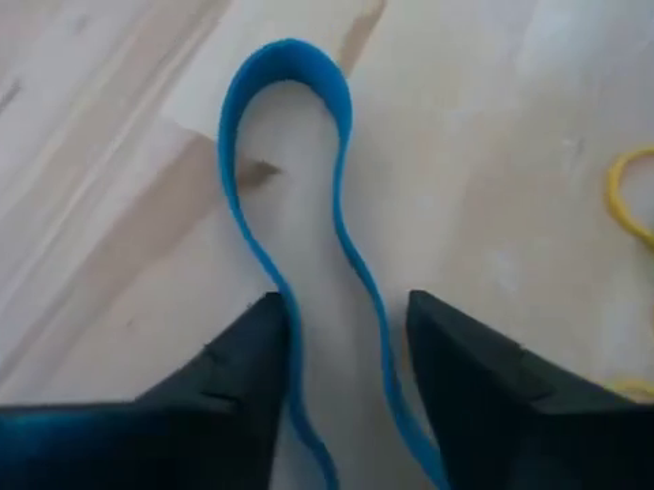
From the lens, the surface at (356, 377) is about 9 cm away.
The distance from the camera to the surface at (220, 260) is 9 cm.
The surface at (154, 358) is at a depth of 9 cm.
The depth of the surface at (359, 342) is 9 cm.
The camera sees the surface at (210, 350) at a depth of 7 cm.
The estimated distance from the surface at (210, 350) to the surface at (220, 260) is 3 cm.
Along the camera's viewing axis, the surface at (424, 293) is 10 cm out.
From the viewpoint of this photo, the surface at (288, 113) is 11 cm away.
